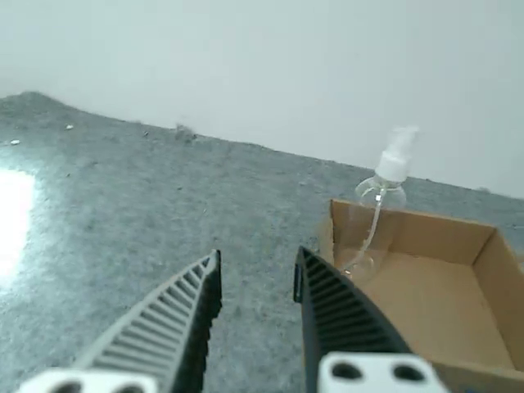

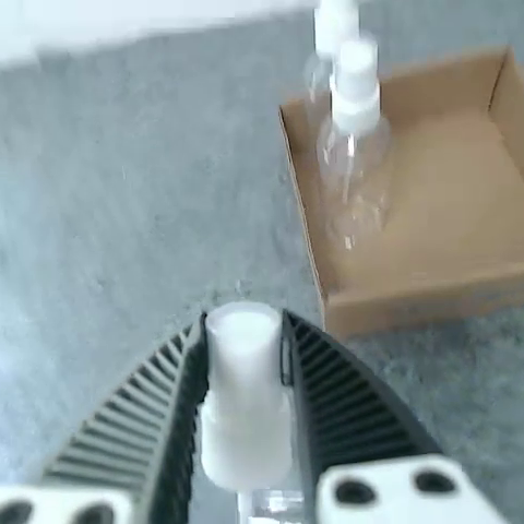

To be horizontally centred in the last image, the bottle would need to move left.
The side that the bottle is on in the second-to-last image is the right.
